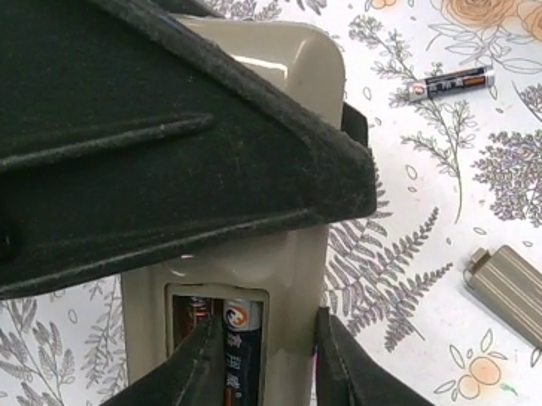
In this image, is the spot at pixel 440,100 over 0.7 metres away from the camera? Answer: No
So how far away from us is the spot at pixel 411,113 in this picture? A rough figure will do. Answer: 0.30 metres.
the spot at pixel 377,69 vs the spot at pixel 498,220, which is further away Answer: That's the spot at pixel 377,69.
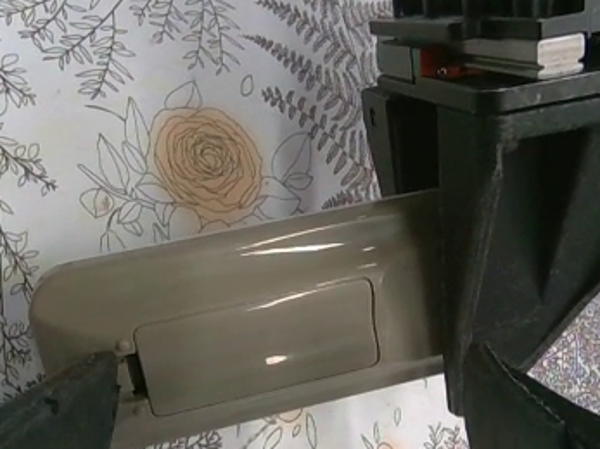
In this image, is the spot at pixel 483,26 over 0.2 metres away from the camera? Answer: No
So how far away from us is the spot at pixel 194,411 in this picture? A rough figure will do. Answer: 0.15 metres.
the spot at pixel 38,11 vs the spot at pixel 350,347, which is further away Answer: That's the spot at pixel 38,11.
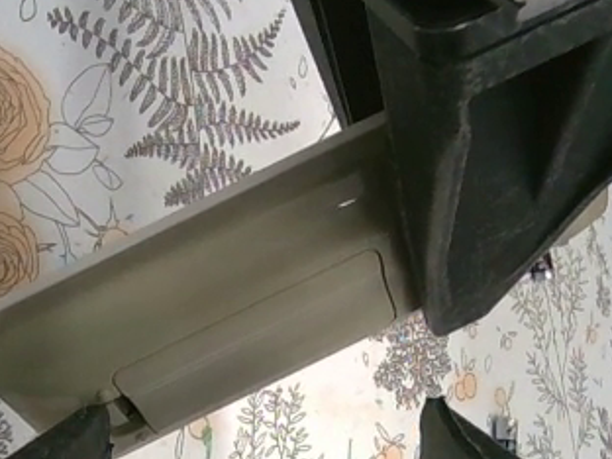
In this image, is the spot at pixel 544,269 over 0.19 metres away from the camera? Answer: Yes
So how far away from us is the spot at pixel 330,422 in this picture? A rough figure will do. Answer: 0.28 metres.
the spot at pixel 126,203 vs the spot at pixel 344,238, which is further away Answer: That's the spot at pixel 126,203.
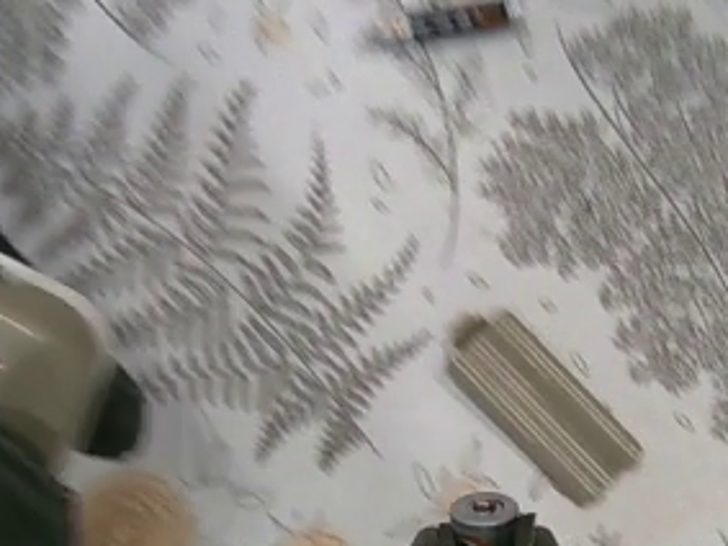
In this image, is the spot at pixel 590,271 over 0.1 metres away from the camera? Answer: Yes
So how far away from us is the spot at pixel 502,52 in this picture? A rough figure will do. Answer: 0.31 metres.
